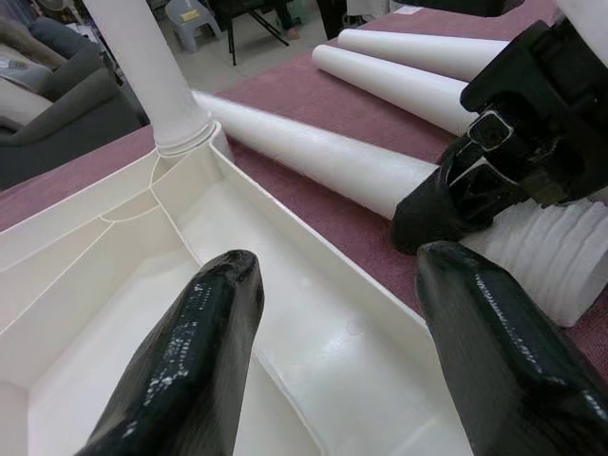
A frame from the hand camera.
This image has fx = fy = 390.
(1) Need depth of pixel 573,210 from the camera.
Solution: 136 mm
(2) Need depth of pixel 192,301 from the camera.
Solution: 69 mm
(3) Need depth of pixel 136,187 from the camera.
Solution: 287 mm
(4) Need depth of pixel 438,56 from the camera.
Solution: 325 mm
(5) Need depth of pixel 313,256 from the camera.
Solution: 206 mm
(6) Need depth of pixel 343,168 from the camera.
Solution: 222 mm
